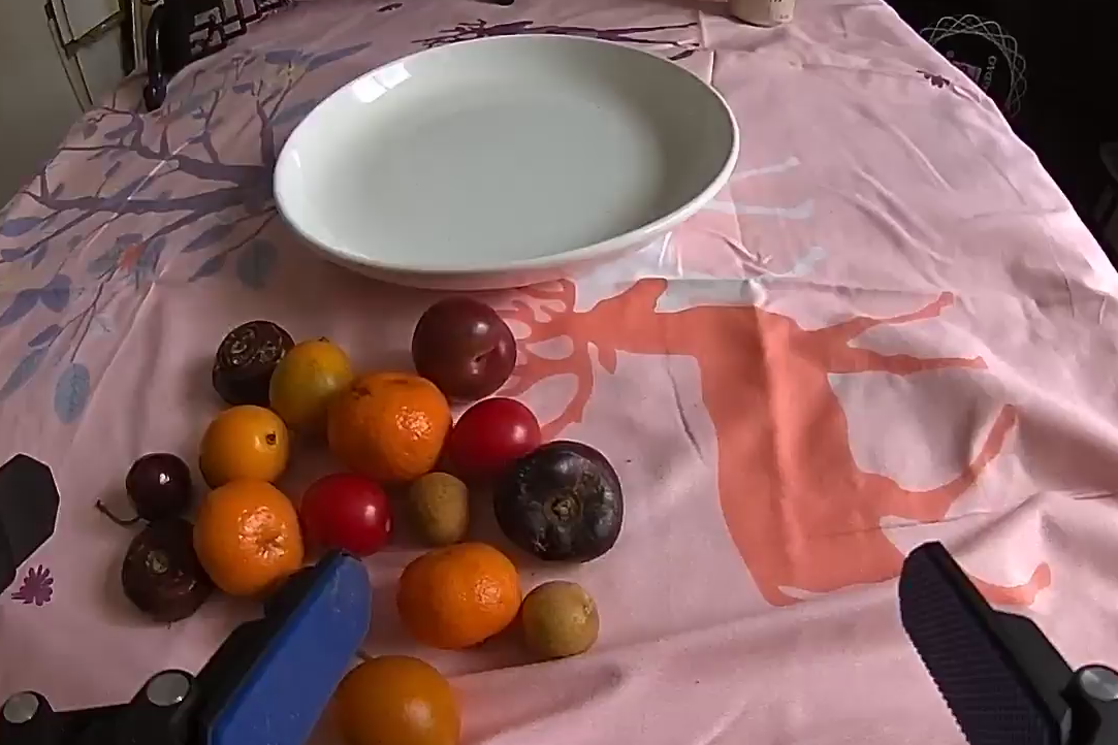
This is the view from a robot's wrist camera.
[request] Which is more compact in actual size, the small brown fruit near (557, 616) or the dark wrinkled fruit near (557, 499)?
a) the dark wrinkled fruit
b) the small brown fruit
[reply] b)
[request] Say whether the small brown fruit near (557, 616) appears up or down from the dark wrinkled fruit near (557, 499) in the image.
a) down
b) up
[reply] a)
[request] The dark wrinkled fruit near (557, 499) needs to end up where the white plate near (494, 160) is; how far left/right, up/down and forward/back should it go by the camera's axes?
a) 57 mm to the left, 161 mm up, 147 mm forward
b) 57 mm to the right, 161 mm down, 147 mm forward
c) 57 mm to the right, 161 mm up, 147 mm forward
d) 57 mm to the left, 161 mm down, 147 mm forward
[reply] a)
